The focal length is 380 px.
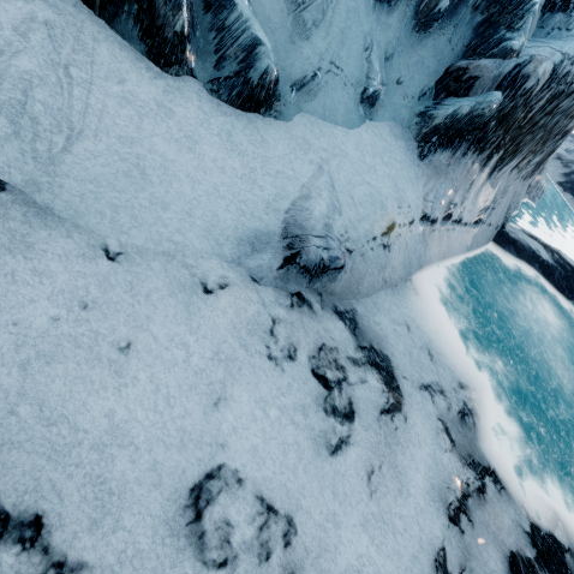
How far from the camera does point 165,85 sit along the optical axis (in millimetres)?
5720

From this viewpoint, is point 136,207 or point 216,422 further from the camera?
point 136,207

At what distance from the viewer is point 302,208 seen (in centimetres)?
662

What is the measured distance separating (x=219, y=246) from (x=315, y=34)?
4.75 meters

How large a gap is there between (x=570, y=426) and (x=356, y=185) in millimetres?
9360

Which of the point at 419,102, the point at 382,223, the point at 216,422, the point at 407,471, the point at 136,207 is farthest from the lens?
the point at 419,102

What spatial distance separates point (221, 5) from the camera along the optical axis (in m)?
5.75

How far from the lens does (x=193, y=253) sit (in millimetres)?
5471

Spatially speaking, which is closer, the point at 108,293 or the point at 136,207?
the point at 108,293

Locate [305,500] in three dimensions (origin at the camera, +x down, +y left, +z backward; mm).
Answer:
(2455, -247, -4660)

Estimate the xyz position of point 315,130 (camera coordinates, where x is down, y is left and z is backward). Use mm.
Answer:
(-3121, -583, -7384)

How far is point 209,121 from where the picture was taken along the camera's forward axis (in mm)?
6063

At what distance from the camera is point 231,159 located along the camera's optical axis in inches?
243

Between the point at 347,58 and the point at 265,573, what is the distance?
8.47m

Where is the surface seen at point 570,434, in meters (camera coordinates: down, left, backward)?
(4.06, -7.89, -10.23)

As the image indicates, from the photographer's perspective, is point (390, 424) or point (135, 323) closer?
point (135, 323)

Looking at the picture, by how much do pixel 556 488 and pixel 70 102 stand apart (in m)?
11.7

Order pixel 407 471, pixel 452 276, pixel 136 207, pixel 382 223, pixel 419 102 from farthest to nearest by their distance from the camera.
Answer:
pixel 452 276 > pixel 419 102 > pixel 382 223 > pixel 407 471 > pixel 136 207

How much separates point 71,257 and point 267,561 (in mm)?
3833

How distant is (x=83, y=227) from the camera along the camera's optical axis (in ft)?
15.8

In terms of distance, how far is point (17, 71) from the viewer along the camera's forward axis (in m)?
4.70

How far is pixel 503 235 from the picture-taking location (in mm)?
14684

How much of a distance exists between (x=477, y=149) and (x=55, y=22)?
379 inches
